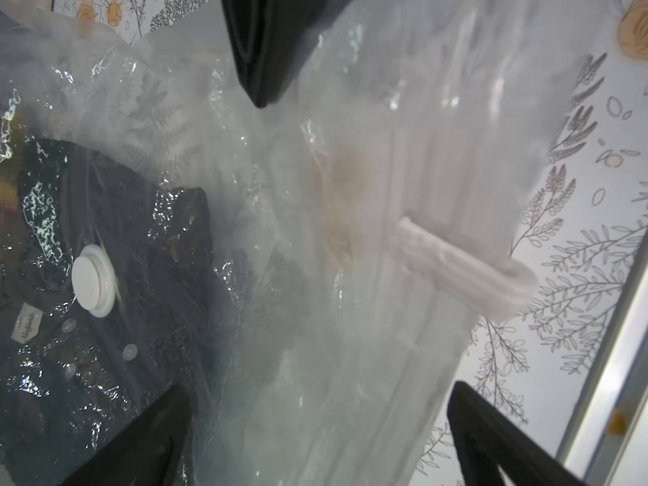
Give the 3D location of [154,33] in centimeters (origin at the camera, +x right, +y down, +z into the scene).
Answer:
(-13.7, -15.8, 21.4)

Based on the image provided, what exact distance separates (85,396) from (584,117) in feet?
1.227

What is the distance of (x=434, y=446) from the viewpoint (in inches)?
6.29

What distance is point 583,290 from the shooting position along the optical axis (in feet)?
0.451

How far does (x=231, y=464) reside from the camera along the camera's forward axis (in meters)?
0.204

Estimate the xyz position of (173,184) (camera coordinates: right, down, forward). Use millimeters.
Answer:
(-120, -44, 211)

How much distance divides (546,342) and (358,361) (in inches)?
3.87

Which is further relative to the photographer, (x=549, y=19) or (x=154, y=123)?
(x=154, y=123)

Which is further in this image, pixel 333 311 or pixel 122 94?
pixel 122 94

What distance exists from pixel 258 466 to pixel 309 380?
77 mm

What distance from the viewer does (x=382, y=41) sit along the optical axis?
161 millimetres

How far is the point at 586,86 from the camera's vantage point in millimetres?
134

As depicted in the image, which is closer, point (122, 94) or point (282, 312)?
point (282, 312)

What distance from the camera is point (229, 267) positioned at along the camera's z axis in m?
0.198

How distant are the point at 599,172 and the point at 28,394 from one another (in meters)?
0.434

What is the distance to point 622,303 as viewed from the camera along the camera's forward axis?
13.3 cm

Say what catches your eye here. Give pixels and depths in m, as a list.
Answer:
- white zip clip (465, 269): 0.152 m

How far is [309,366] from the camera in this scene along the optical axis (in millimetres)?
182
